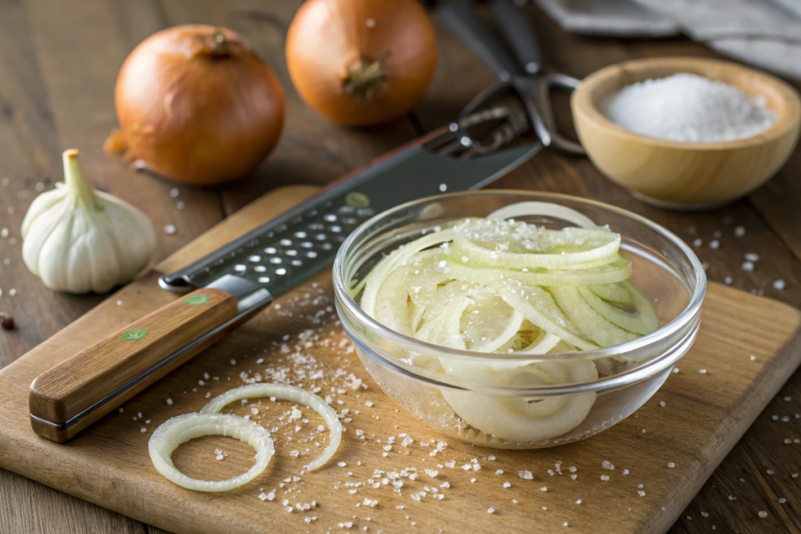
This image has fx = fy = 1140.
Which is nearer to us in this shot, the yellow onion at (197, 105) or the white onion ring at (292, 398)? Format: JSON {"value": "white onion ring"}
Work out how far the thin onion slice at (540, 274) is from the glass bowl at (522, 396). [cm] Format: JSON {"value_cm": 5.1}
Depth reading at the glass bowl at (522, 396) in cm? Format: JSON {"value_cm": 40.8}
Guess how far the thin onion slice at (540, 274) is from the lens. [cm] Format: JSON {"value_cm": 43.3}
